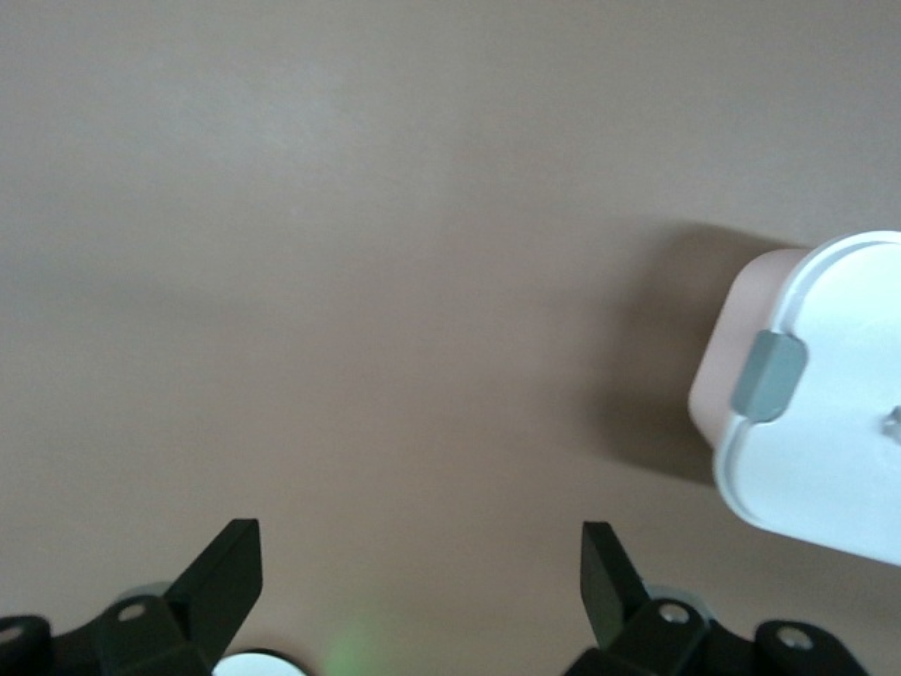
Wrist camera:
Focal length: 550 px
the lid located at <808, 454> horizontal side vs hand: right
the lid located at <808, 454> approach depth from fingertips: 23.5 cm
